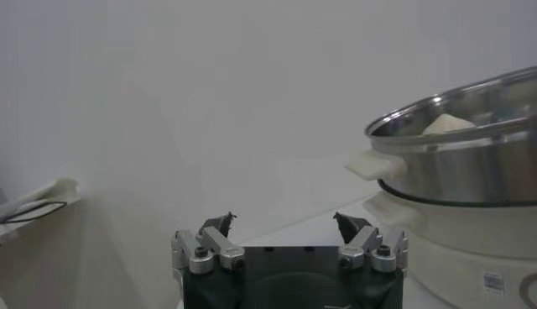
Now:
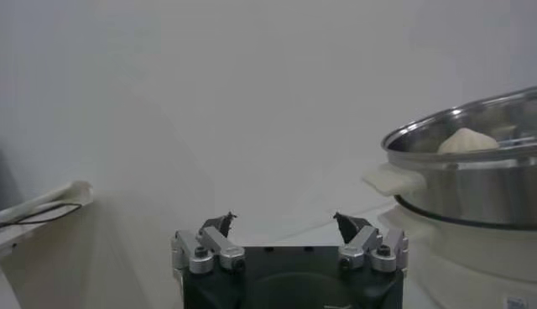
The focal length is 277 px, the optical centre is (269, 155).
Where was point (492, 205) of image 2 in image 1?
[469, 184]
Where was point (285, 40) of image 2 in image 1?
[271, 32]
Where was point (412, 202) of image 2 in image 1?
[394, 186]
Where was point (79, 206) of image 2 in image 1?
[64, 204]
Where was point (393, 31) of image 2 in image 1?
[377, 22]
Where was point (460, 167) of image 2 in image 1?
[439, 148]
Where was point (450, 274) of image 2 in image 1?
[433, 256]
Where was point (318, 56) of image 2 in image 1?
[304, 48]
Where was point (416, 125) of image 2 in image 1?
[399, 113]
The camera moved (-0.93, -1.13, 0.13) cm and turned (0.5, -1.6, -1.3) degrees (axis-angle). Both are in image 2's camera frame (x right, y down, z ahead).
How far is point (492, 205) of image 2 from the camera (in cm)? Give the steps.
In image 1: (469, 184)
Lens distortion: small
Without the rotation = (469, 184) rotated by (-0.5, 1.6, 1.3) degrees = (480, 192)
Parallax in y = 192 - 205 = -13 px
Pixels from centre = 192 - 155 = 37 px
Depth = (focal length * move down - pixels from centre * move ahead) / parallax = (277 * (-1.13) - 37 * 0.13) / (-13) = (-313.01 - 4.81) / (-13) = -317.82 / (-13) = 24.4 cm
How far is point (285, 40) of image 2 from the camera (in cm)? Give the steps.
In image 1: (271, 32)
Lens distortion: small
Without the rotation = (271, 32) rotated by (-0.5, 1.6, 1.3) degrees = (281, 35)
Parallax in y = 35 - 40 = -5 px, too small to triangulate
Depth by eye: about 62.8 cm
